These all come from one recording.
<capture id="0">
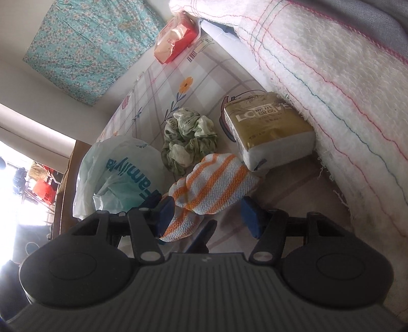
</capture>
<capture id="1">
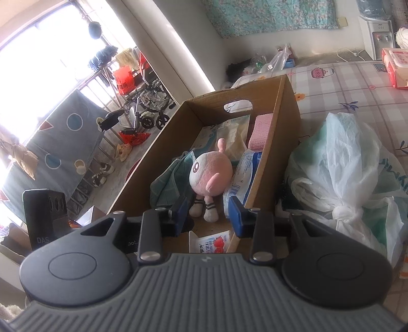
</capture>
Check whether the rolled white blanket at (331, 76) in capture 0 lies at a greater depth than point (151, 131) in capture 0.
No

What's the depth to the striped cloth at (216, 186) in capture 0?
The camera sees the striped cloth at (216, 186) in capture 0 at a depth of 129 mm.

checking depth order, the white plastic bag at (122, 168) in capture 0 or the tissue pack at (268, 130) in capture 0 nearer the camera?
Of the white plastic bag at (122, 168) in capture 0 and the tissue pack at (268, 130) in capture 0, the camera is closer to the tissue pack.

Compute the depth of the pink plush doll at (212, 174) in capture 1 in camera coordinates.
The distance between the lens and the pink plush doll at (212, 174) in capture 1 is 323 mm.

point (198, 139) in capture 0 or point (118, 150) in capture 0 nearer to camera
Point (198, 139) in capture 0 and point (118, 150) in capture 0 differ in depth, and the closer of them is point (198, 139) in capture 0.

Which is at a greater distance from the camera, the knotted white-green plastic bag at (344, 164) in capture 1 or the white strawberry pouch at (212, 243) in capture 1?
Of the pair the knotted white-green plastic bag at (344, 164) in capture 1 and the white strawberry pouch at (212, 243) in capture 1, the one farther out is the white strawberry pouch.

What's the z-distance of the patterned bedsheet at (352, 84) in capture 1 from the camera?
Looking through the camera, the patterned bedsheet at (352, 84) in capture 1 is about 373 mm away.

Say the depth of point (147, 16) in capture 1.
The distance between the lens and point (147, 16) in capture 1 is 1292 mm.

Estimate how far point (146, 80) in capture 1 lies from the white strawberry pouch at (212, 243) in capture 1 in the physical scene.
Measured point to point, the white strawberry pouch at (212, 243) in capture 1 and point (146, 80) in capture 1 are 1923 mm apart.

